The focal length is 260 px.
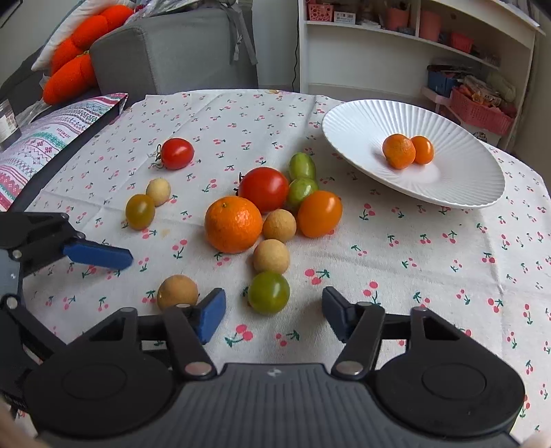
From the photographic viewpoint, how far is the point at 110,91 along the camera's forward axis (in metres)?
0.45

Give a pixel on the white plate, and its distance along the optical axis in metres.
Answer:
(465, 193), 0.191 metres

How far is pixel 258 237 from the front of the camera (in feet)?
0.60

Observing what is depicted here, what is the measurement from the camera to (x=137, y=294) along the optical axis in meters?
0.17

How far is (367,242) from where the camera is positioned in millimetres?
192

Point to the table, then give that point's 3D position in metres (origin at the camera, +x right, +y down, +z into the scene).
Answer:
(396, 248), at (0.097, 0.011, 0.186)

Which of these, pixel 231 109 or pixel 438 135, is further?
pixel 231 109

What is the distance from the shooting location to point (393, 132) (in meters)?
0.28

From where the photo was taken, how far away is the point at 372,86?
1.11 m

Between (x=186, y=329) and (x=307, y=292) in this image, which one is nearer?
(x=186, y=329)

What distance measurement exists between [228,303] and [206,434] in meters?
0.13

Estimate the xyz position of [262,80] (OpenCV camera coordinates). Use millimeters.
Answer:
(-55, -792, 1150)

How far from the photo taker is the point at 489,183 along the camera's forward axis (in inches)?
7.38

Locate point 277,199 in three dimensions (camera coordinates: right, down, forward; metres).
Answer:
(0.003, -0.027, 0.200)

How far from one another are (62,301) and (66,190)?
197 mm

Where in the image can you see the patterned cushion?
[52,138]

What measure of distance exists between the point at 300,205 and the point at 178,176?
143 millimetres

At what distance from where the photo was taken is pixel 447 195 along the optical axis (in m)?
0.20

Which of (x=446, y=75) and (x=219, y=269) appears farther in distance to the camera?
(x=446, y=75)

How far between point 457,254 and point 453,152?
0.15 m
